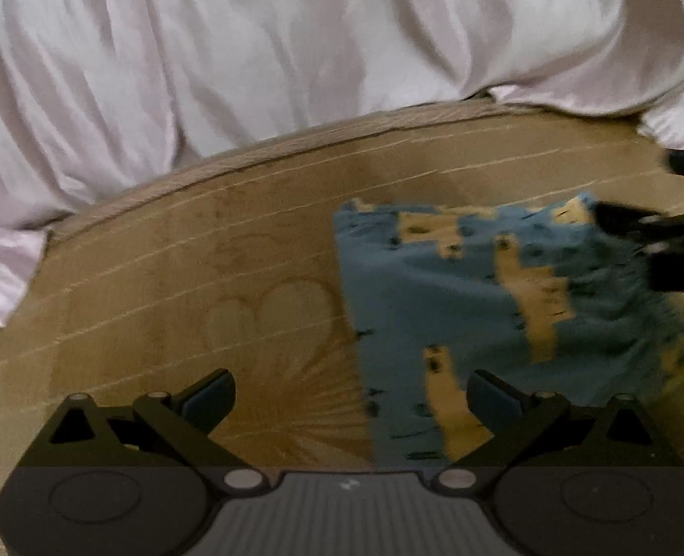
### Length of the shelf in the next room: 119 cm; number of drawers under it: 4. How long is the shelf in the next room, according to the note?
119 cm

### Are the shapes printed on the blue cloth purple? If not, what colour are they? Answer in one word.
Yellow

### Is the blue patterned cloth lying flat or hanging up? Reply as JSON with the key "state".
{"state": "lying flat"}

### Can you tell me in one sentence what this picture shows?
A robot gripper's two dark fingers are above a brown surface with pale lines, where a blue cloth with yellow animal-like shapes lies near a draped pale sheet.

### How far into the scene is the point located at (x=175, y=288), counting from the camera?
26.2 centimetres

